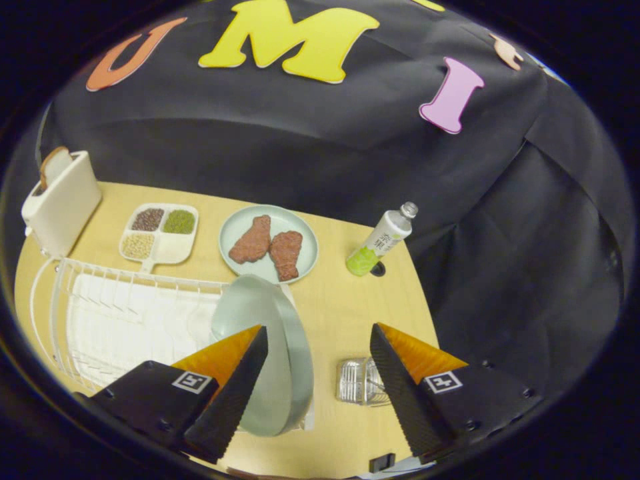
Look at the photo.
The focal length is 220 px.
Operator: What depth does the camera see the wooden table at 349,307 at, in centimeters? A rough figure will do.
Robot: 42 cm
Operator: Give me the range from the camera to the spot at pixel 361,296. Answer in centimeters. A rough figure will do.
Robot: 45 cm
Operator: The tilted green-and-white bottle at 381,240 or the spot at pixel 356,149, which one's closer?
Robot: the tilted green-and-white bottle at 381,240
